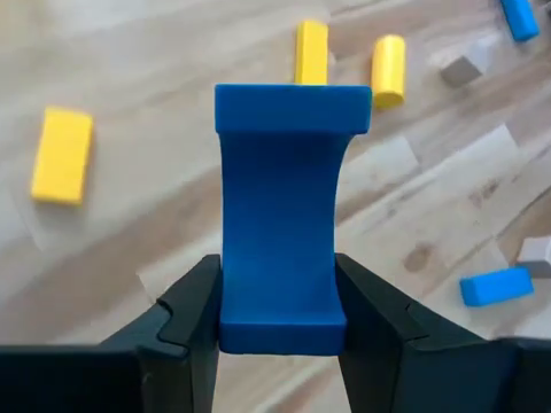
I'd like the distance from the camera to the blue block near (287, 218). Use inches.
It's roughly 3.7 inches from the lens.
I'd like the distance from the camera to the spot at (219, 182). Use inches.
It's roughly 11.2 inches from the lens.
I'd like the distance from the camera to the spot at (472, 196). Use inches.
It's roughly 15.6 inches from the lens.
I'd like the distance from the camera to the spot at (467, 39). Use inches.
It's roughly 17.6 inches from the lens.
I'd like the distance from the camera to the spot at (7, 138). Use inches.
It's roughly 9.0 inches from the lens.
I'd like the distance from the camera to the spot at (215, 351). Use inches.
It's roughly 3.6 inches from the lens.
